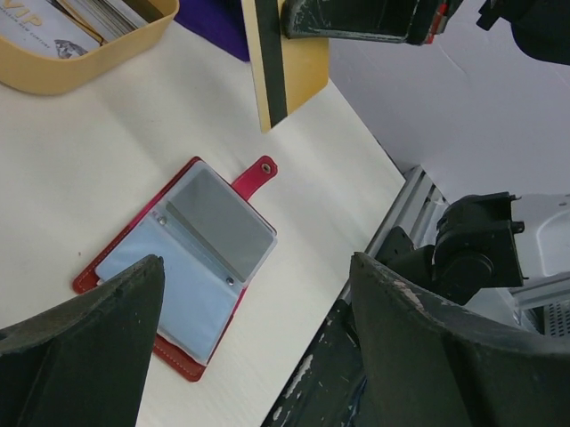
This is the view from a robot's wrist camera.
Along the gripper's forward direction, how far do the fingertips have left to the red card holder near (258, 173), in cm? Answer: around 17 cm
